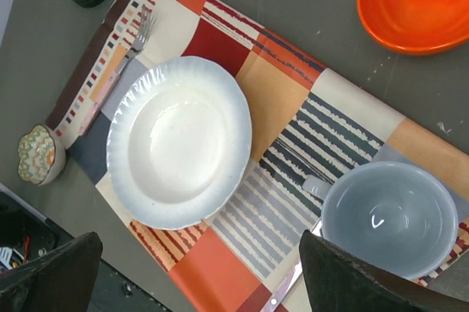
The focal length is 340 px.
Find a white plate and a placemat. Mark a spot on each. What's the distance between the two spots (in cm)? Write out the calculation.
White plate: at (180, 130), depth: about 43.0 cm
Placemat: at (318, 126), depth: about 35.3 cm
Gap in the image plane: about 15.1 cm
Depth gap = 43.0 - 35.3 = 7.7 cm
Distance = sqrt(gap in the image plane^2 + depth gap^2) = sqrt(15.1^2 + 7.7^2) = 16.9 cm
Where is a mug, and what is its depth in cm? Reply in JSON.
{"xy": [389, 213], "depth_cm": 29.9}
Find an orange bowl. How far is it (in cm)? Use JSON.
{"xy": [417, 20], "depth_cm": 29.7}
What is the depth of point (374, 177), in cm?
25.4
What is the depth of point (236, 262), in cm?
39.2
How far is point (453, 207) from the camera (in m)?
0.216
